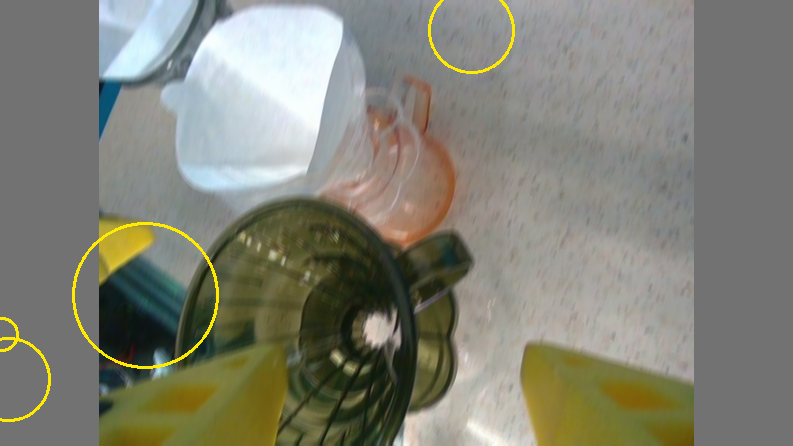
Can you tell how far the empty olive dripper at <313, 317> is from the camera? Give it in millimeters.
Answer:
176mm
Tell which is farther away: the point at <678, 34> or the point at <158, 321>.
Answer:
The point at <158, 321>
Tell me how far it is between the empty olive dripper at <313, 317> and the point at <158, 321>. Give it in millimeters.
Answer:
363mm
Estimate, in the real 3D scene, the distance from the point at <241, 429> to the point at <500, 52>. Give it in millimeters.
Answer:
332mm
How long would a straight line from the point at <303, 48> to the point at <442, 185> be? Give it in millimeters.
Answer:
164mm
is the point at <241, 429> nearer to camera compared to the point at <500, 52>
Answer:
Yes
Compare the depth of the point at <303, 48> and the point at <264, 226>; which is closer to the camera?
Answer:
The point at <264, 226>
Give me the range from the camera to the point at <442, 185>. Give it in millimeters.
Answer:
307mm
